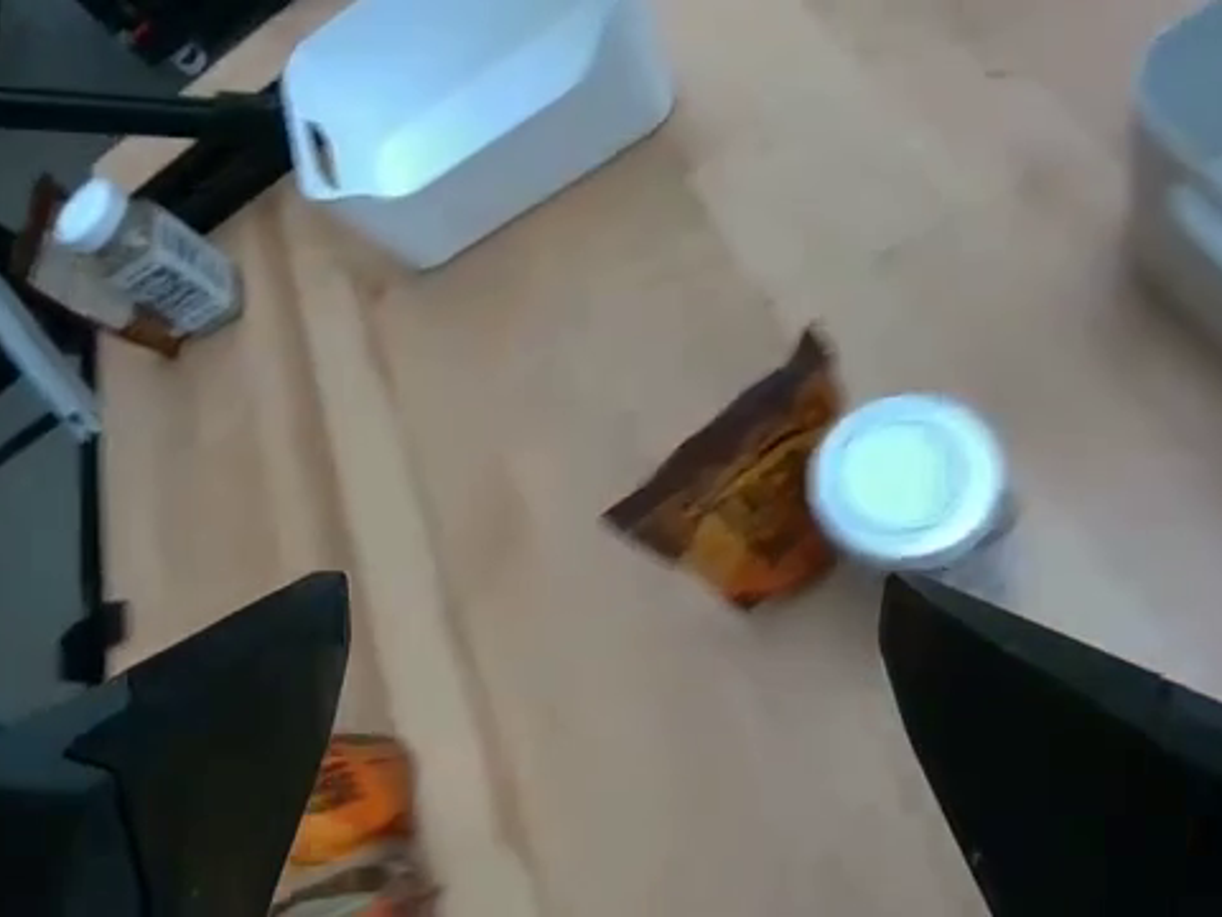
Taking the white-capped jar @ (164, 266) as the reference, is the brown-and-orange packet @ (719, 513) closer or farther from the camera's point of view?
closer
Along the horizontal axis of the image, is the white-capped jar left or right of the brown-and-orange packet?
left
To get to the brown-and-orange packet, what vertical direction in the photo does the white-capped jar need to move in?
down
